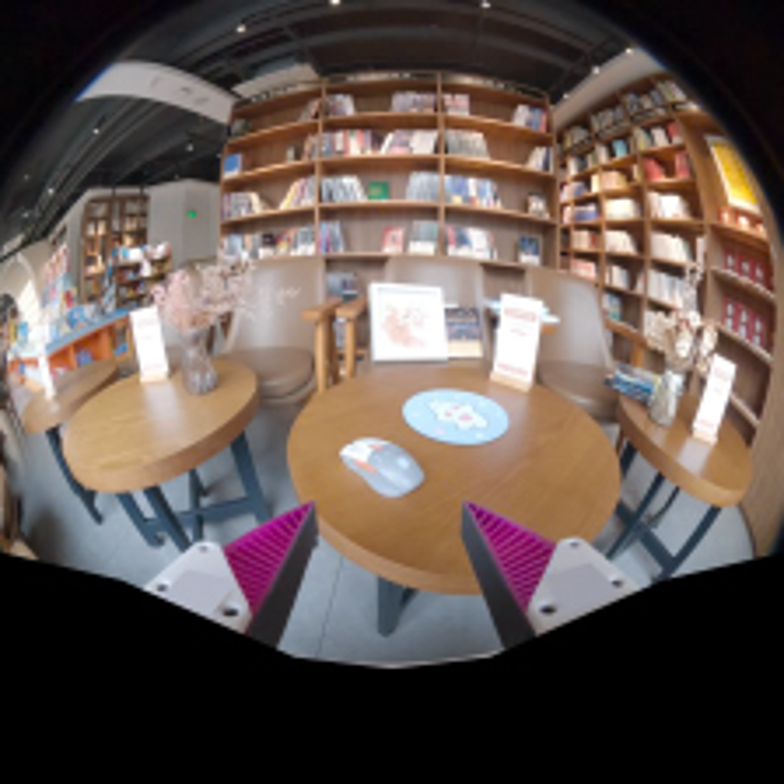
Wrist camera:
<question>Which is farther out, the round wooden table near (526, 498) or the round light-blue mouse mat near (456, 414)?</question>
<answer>the round light-blue mouse mat</answer>
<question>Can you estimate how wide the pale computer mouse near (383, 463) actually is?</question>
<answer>0.061 m</answer>
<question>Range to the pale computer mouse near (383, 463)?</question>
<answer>0.392 m</answer>
